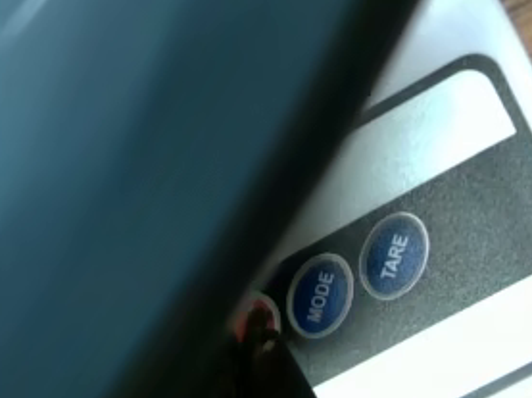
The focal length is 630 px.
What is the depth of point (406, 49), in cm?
9.9
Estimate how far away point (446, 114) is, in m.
0.100
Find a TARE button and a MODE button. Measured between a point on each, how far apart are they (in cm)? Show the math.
TARE button: pixel (394, 252), depth ≈ 10.5 cm
MODE button: pixel (319, 297), depth ≈ 10.7 cm
Difference across the image ≈ 1.5 cm
Depth difference = 10.7 - 10.5 = 0.2 cm
Straight-line distance = √(difference across the image² + depth difference²) = √(1.5² + 0.2²) = 1.5 cm
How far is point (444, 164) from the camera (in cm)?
10.2
